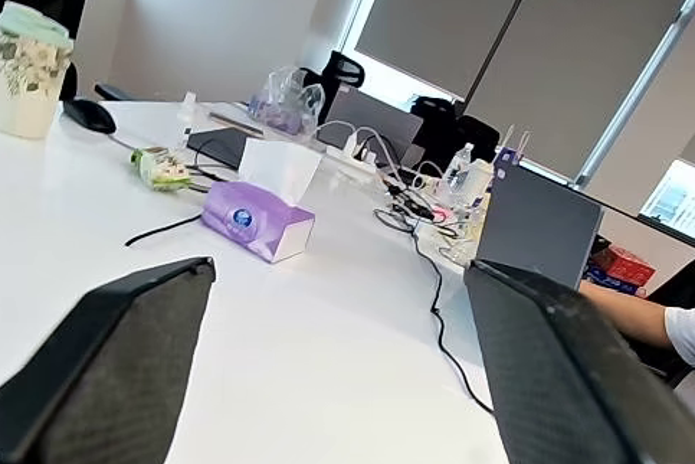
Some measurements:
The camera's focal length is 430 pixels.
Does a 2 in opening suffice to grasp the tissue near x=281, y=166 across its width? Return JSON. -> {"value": false}
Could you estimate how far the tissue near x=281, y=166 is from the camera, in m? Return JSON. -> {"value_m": 0.585}
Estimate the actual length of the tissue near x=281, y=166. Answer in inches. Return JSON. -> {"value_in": 3.9}
